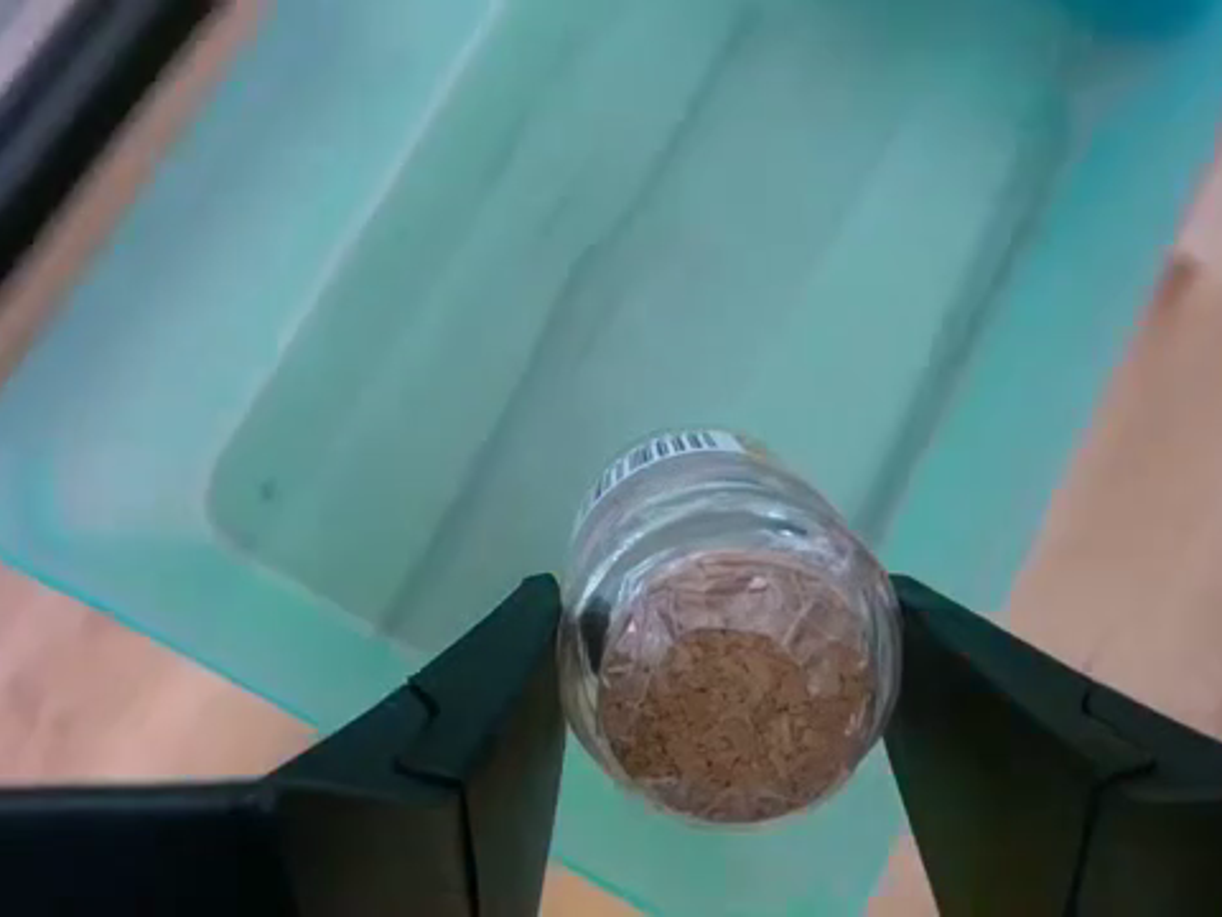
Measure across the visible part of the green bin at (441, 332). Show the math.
Actual span ≈ 30.2 cm
Edge pixels: (24, 364), (1116, 364)
Span in the image = 1116 − 24 = 1092 px
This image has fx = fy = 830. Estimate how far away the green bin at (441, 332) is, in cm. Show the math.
Depth = focal length × actual span / span in the image = 830 × 30.2 / 1092 = 23.0 cm
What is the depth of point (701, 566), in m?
0.08
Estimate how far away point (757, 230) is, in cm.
23.5
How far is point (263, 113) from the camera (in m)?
0.23
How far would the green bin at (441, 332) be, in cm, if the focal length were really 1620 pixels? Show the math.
Depth = focal length × actual span / span in the image = 1620 × 30.2 / 1092 = 44.8 cm
